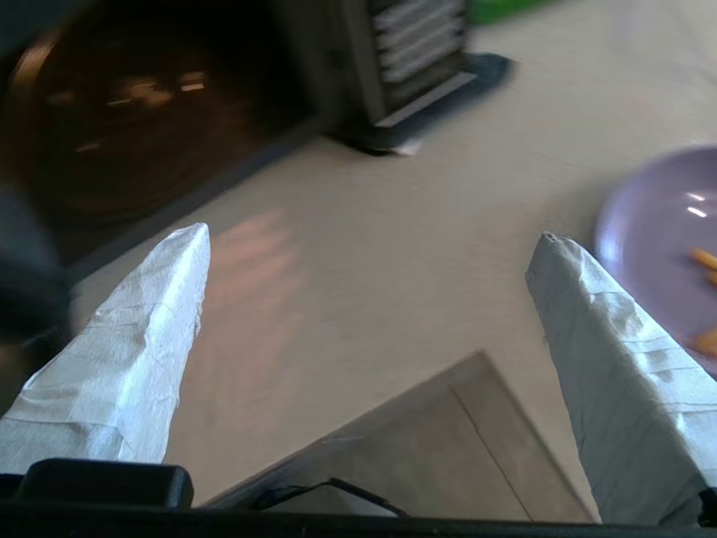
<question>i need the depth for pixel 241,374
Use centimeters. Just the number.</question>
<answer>45.1</answer>
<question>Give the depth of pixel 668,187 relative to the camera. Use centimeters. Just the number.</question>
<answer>44.2</answer>
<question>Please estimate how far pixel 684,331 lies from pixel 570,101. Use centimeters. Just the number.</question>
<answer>23.9</answer>
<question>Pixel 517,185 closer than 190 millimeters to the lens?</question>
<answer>nope</answer>
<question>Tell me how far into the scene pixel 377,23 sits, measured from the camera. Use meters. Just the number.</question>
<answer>0.359</answer>
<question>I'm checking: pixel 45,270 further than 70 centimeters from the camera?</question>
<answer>nope</answer>
